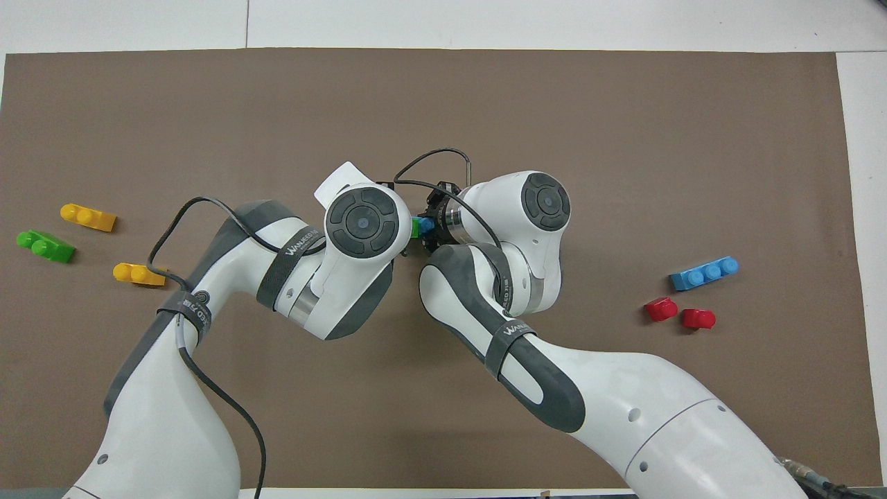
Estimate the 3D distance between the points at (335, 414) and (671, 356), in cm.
59.7
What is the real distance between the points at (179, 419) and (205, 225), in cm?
57.0
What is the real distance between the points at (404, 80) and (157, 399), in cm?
69.8
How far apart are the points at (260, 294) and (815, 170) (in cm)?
97.4
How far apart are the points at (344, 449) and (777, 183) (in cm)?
91.6
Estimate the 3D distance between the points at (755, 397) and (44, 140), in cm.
137.2
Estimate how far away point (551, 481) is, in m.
0.813
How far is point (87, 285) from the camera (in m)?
0.850
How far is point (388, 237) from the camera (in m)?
0.452
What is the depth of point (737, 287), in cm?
84.8
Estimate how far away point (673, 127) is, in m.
0.884
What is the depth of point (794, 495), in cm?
34.1
